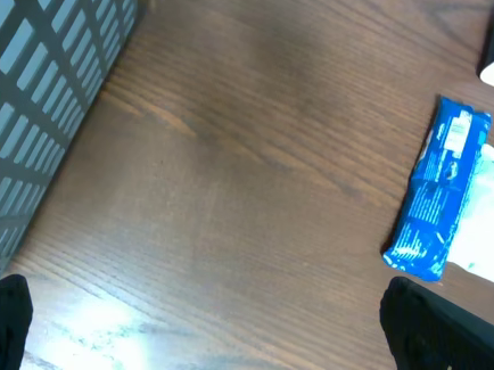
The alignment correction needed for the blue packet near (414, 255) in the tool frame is 209 millimetres to the right and 167 millimetres down.
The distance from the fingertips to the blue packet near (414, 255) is 345 millimetres.
